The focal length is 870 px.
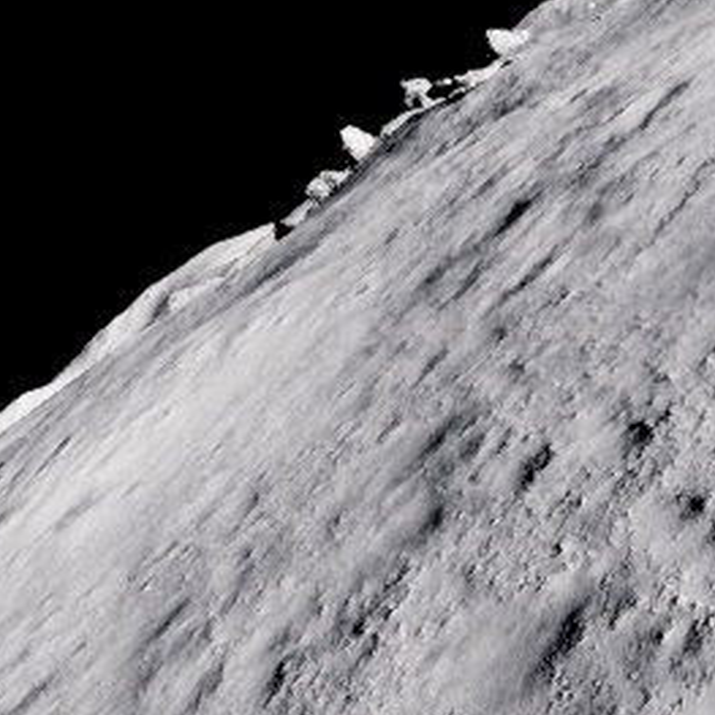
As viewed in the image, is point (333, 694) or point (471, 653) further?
point (333, 694)

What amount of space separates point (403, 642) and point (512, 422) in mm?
3169

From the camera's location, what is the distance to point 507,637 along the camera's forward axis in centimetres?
676

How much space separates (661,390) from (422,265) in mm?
9149

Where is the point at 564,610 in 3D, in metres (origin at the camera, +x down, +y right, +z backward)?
(1.98, 1.58, -6.67)

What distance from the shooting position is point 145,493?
1460 centimetres

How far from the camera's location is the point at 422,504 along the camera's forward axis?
9.36 m

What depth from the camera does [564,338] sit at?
1086cm

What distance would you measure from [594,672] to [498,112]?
32086 millimetres

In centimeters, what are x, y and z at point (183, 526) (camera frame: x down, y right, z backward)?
(262, -268, -1288)

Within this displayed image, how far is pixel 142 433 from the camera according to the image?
1730 centimetres

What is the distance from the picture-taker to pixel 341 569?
922 cm

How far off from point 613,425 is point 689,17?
22980 mm

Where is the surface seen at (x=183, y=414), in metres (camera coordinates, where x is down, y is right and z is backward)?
(1.22, -3.52, -17.12)

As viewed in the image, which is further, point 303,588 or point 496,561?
point 303,588

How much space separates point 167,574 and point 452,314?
5.94m

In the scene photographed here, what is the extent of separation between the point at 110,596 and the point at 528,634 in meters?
7.58

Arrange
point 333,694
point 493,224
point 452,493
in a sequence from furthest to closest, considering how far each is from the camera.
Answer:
point 493,224 > point 452,493 > point 333,694

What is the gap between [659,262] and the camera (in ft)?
36.6

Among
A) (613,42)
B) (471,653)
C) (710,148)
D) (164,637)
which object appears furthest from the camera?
(613,42)

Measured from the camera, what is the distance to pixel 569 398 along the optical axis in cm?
951

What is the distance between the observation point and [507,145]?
23835 millimetres

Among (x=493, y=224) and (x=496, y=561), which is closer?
(x=496, y=561)
